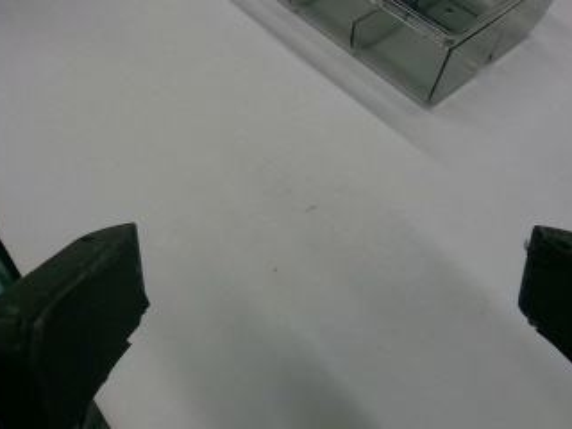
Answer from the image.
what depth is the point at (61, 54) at 248 mm
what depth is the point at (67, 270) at 68 mm
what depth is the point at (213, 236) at 186 mm
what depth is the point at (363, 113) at 224 mm
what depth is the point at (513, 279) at 176 mm
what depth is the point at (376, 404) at 151 mm
